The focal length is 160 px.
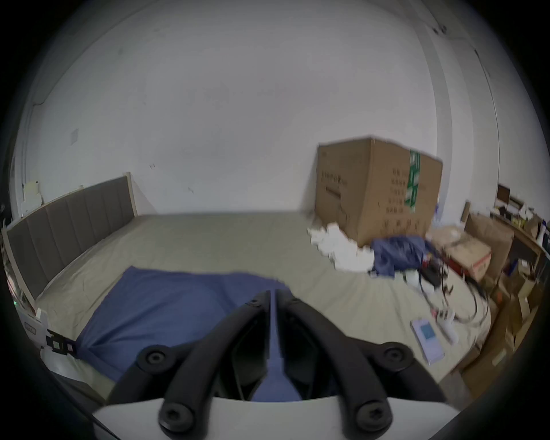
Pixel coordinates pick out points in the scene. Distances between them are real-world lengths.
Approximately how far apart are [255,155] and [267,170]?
0.130 meters

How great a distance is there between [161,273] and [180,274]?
8.0cm

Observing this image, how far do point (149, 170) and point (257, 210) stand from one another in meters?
0.939

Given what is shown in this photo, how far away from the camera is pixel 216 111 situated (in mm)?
901

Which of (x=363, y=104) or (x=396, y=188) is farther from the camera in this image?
(x=363, y=104)

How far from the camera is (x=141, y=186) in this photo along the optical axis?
1.026 m

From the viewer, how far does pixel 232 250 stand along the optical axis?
0.662m

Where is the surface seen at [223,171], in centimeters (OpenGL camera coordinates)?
(-35.4, 34.1, -105.9)

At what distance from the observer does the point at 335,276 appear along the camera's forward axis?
512 mm

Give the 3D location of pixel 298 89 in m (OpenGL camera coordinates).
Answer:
(0.162, 0.901, -0.878)

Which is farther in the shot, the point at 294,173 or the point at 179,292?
the point at 294,173

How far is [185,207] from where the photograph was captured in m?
1.126

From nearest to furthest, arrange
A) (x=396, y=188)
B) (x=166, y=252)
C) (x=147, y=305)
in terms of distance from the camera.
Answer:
(x=147, y=305), (x=396, y=188), (x=166, y=252)

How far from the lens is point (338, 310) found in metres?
0.376

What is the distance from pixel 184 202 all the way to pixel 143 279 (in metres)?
0.795

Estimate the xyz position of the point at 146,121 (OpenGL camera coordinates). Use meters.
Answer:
(-1.004, 0.773, -0.845)

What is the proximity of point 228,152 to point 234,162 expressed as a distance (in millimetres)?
84

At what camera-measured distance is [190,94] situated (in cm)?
82.7

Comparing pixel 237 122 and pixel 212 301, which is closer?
pixel 212 301

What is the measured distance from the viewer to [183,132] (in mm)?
929

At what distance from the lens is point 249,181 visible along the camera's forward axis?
1100 millimetres

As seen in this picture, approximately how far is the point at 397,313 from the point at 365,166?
508mm

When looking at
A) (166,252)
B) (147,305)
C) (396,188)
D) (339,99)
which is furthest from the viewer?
(339,99)
